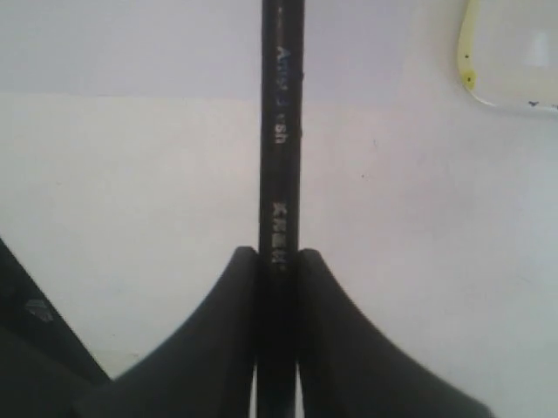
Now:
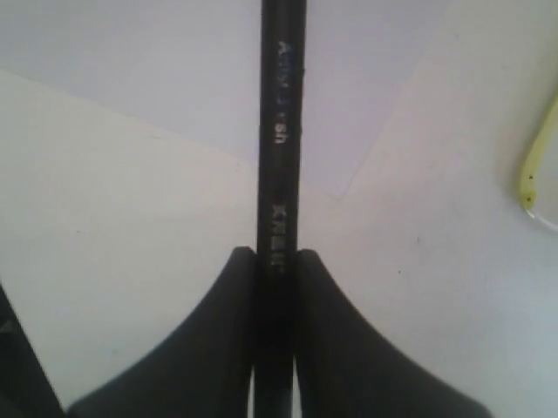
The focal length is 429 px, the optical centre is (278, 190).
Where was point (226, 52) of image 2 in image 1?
out of view
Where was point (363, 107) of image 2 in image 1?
hidden
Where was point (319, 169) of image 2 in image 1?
[252, 91]
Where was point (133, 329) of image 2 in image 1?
[121, 272]
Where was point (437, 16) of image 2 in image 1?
out of view
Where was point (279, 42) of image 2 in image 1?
moved
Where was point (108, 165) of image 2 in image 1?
[57, 123]
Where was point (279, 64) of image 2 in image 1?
moved
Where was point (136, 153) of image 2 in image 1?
[79, 106]
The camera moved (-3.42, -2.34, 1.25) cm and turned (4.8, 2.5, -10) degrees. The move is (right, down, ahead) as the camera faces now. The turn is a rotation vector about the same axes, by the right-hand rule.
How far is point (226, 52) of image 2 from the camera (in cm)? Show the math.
In image 1: out of view, so can't triangulate
Estimated depth ≈ 18.3 cm
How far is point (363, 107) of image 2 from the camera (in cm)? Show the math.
In image 1: hidden, so can't triangulate
Estimated depth ≈ 19.2 cm
